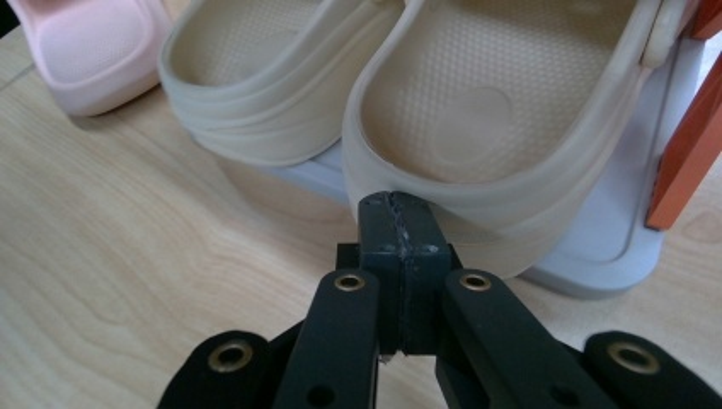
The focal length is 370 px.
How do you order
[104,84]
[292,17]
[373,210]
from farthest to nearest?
[104,84] > [292,17] > [373,210]

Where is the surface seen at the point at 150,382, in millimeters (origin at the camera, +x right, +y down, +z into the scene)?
(-86, 73, 151)

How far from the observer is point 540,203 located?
10.6cm

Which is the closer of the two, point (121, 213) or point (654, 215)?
point (654, 215)

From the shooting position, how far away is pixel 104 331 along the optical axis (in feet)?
0.55

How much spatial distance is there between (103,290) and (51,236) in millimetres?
56

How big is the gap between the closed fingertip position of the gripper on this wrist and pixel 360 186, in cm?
1.6

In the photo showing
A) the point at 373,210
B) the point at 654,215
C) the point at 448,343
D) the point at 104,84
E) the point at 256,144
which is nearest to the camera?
the point at 448,343

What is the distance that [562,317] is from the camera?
136 mm

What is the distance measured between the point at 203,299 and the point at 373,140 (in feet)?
0.36

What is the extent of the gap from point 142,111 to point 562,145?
0.25 metres

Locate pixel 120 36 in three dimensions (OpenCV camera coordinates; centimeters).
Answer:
(-15.5, -10.8, 23.7)

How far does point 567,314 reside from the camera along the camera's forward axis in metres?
0.14

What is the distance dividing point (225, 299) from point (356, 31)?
0.13 meters

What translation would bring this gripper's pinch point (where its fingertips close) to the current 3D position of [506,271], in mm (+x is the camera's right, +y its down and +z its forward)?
(38, 15, 5)

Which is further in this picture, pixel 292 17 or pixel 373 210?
pixel 292 17

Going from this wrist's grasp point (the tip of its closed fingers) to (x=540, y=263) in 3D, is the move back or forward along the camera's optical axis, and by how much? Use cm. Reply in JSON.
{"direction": "forward", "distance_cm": 2.3}

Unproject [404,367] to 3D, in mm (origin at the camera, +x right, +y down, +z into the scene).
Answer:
(16, 60, 136)

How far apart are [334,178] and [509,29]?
96 mm

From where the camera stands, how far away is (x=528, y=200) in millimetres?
102

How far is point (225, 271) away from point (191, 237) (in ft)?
0.10

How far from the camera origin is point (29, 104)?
267 mm

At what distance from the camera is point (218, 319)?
0.523ft

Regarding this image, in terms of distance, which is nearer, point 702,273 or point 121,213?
point 702,273

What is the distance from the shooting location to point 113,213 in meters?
0.20

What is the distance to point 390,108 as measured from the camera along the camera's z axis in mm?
128

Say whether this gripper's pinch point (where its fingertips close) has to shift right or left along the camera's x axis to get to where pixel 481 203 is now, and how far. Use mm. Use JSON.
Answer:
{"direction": "right", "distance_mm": 20}
